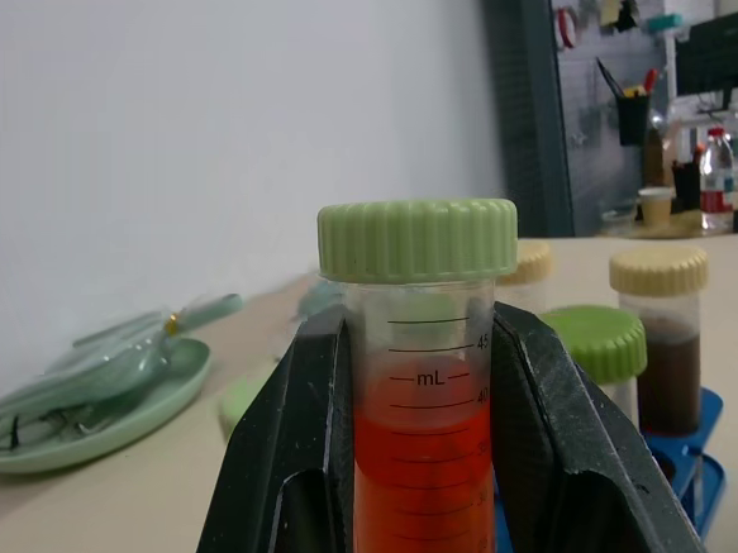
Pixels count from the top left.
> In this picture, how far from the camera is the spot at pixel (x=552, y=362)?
73 millimetres
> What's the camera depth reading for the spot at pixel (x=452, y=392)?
80 millimetres
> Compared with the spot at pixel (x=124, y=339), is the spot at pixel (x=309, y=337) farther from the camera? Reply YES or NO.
NO
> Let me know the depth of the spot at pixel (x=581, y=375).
71 millimetres
